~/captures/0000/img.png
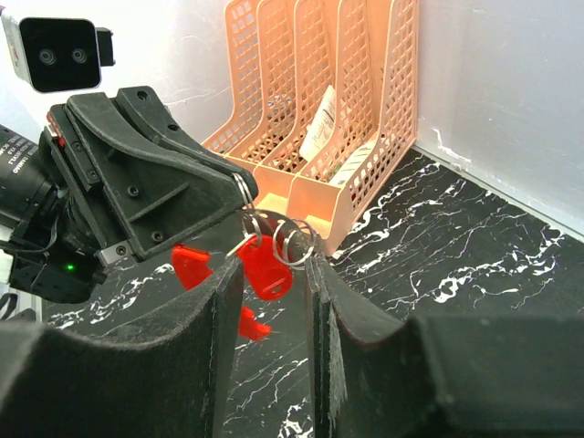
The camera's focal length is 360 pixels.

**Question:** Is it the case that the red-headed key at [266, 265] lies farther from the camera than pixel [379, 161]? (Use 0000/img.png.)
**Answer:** no

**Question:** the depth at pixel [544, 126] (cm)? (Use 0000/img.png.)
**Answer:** approximately 46.5 centimetres

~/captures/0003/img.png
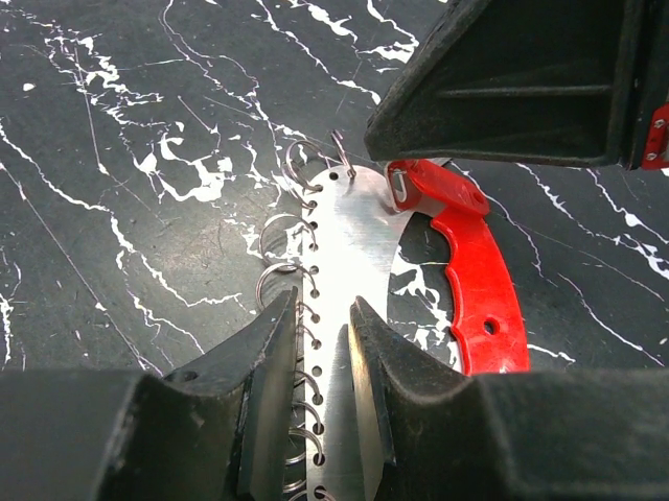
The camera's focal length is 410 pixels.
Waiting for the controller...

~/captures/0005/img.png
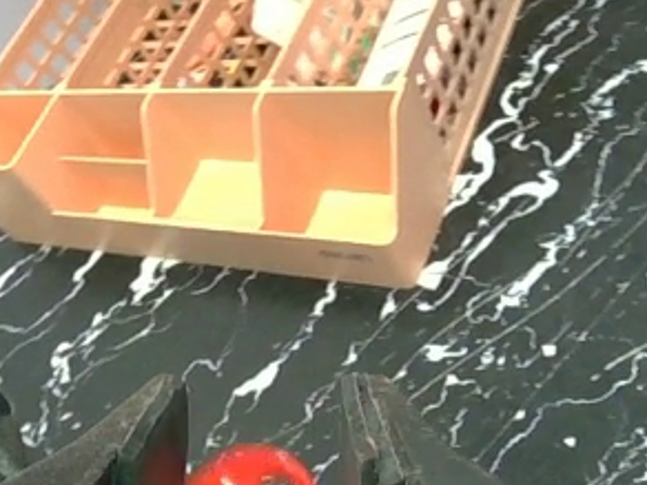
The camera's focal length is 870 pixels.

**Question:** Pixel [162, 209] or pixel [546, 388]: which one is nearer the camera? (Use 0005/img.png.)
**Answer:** pixel [546, 388]

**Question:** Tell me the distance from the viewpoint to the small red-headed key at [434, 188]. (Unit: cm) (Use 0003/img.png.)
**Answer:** approximately 17.1 centimetres

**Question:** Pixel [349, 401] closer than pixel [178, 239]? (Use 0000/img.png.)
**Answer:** yes

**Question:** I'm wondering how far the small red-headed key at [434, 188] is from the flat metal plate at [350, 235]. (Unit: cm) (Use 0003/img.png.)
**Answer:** approximately 4.0 centimetres

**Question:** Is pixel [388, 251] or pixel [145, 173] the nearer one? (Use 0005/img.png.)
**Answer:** pixel [388, 251]

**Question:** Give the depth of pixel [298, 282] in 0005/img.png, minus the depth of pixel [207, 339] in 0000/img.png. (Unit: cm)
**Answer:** 42.3 centimetres

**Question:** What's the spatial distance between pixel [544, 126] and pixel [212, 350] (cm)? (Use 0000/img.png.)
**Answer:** approximately 53.9 centimetres

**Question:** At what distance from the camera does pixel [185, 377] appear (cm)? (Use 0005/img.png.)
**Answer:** approximately 49.4 centimetres

